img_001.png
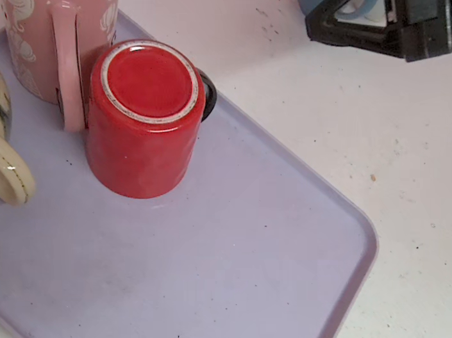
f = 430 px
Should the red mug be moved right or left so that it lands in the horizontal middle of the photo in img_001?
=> Right.
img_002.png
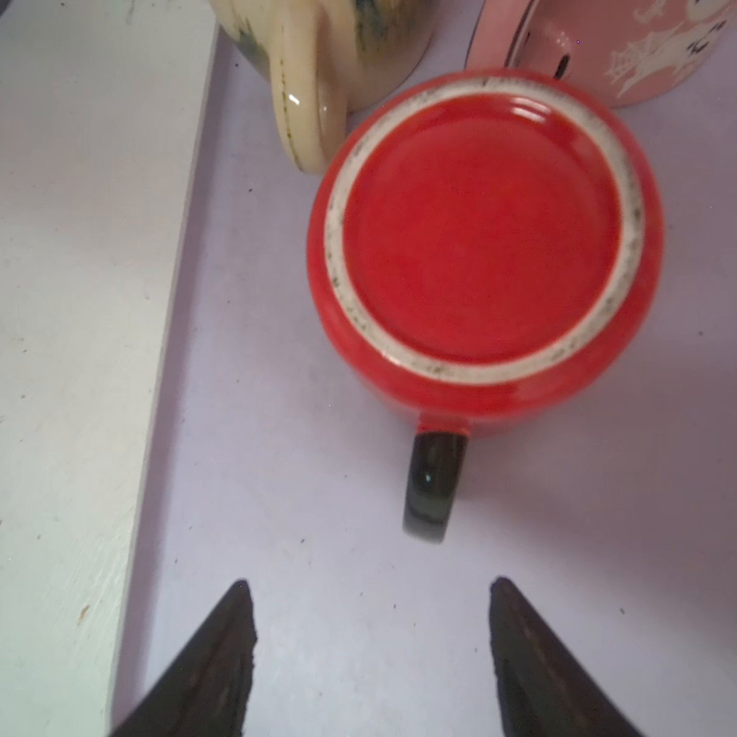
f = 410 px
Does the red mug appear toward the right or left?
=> Right.
